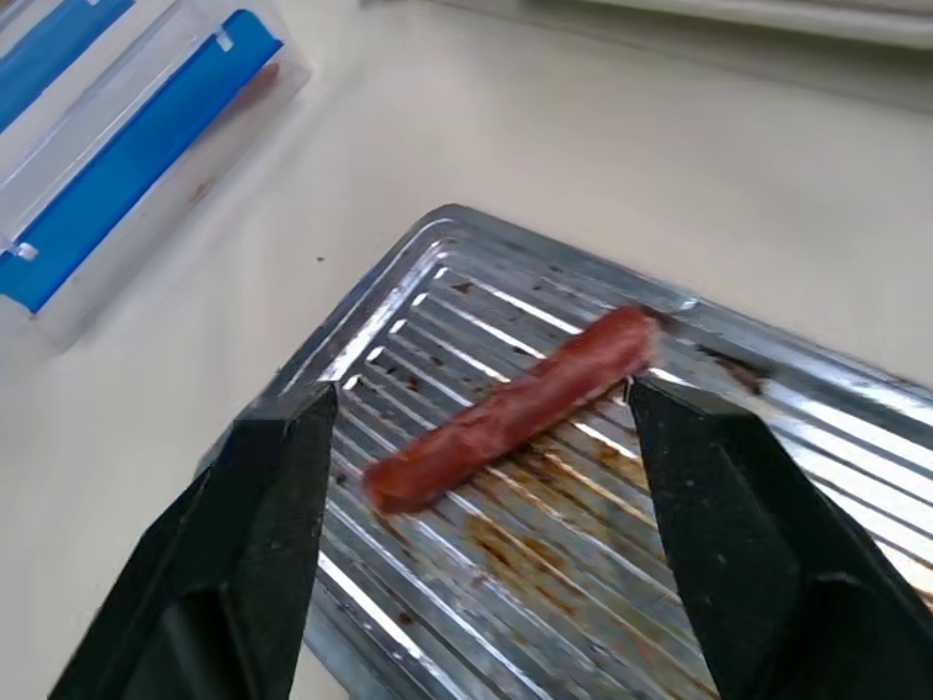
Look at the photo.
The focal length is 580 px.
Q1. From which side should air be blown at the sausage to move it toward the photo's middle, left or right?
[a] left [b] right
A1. [b] right

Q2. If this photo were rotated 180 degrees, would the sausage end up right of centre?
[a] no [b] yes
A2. [a] no

